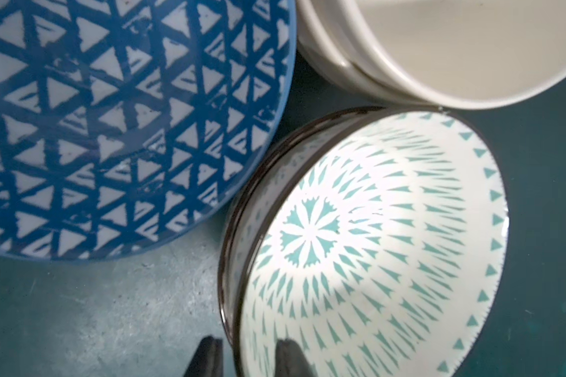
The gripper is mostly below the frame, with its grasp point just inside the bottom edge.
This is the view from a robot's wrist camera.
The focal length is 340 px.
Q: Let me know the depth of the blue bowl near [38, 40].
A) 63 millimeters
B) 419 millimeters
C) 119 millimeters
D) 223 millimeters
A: C)
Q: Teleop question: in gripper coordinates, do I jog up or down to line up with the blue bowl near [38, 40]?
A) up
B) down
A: A)
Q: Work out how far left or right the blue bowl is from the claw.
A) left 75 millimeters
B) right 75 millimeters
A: A)
